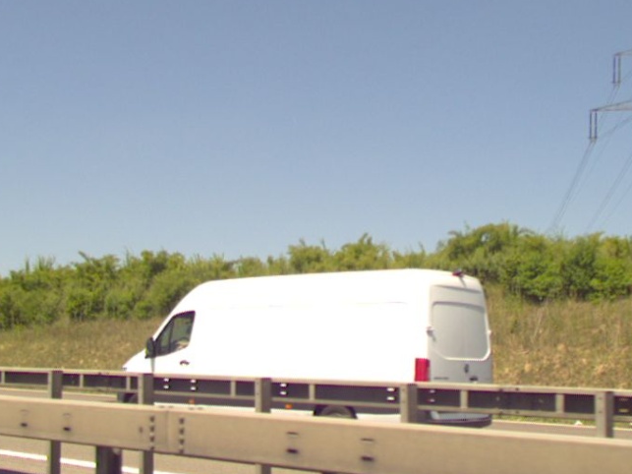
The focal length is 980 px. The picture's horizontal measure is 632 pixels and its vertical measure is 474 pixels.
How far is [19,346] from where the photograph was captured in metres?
48.9

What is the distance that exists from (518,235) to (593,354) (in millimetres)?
26306

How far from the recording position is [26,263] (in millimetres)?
56754

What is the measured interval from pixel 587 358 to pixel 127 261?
42107 millimetres

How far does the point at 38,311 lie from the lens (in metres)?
50.9

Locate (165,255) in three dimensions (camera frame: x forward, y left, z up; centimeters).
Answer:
(4956, 769, -95)

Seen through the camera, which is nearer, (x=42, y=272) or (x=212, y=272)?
(x=212, y=272)

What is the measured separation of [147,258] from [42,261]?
9.61m

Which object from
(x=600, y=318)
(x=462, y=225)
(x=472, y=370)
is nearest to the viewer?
(x=600, y=318)

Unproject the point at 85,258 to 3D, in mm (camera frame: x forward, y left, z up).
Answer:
(50943, 12168, -1099)

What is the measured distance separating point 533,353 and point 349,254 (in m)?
29.0

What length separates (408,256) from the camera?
38887 mm

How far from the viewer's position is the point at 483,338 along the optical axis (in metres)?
12.7

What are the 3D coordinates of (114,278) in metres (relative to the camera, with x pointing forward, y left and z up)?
(50.44, 10.49, -2.14)

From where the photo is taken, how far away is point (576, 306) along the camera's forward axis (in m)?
12.1

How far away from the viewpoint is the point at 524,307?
12.5 meters

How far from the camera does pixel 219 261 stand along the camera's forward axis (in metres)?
46.8

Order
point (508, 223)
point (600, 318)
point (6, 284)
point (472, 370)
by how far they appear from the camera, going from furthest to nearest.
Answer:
point (6, 284) → point (508, 223) → point (472, 370) → point (600, 318)

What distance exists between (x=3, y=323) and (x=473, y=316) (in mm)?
42850

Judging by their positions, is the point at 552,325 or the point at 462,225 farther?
the point at 462,225

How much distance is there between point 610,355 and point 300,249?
105ft

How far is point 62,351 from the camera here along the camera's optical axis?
45967 mm

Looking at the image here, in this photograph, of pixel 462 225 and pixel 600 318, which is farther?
pixel 462 225
